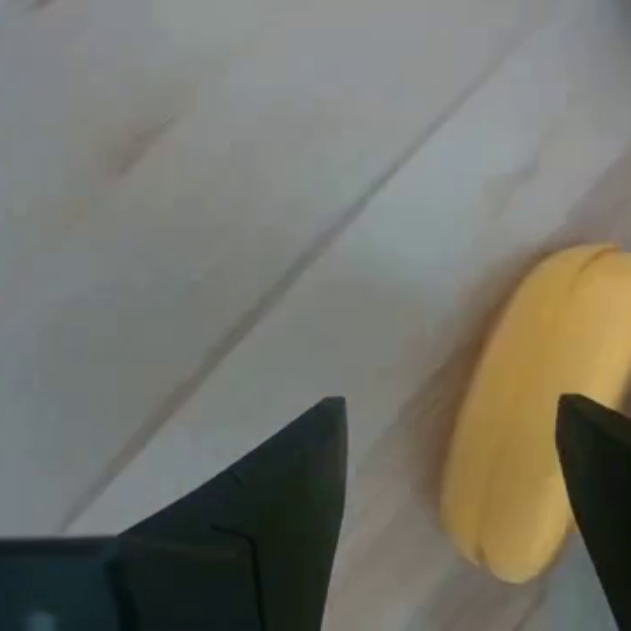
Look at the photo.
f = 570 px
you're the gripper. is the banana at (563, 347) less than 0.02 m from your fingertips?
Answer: No.
